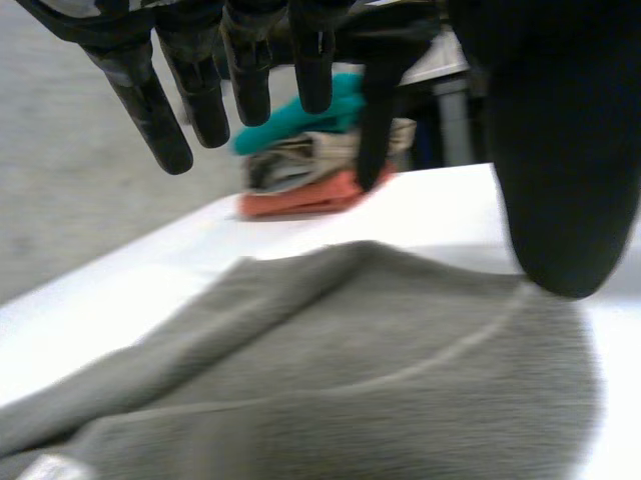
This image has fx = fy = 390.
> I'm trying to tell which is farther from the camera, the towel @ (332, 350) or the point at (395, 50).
towel @ (332, 350)
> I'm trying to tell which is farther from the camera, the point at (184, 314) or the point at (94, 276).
point at (94, 276)
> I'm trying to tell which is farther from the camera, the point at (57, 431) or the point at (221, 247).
point at (221, 247)
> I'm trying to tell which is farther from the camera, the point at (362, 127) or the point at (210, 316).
point at (210, 316)
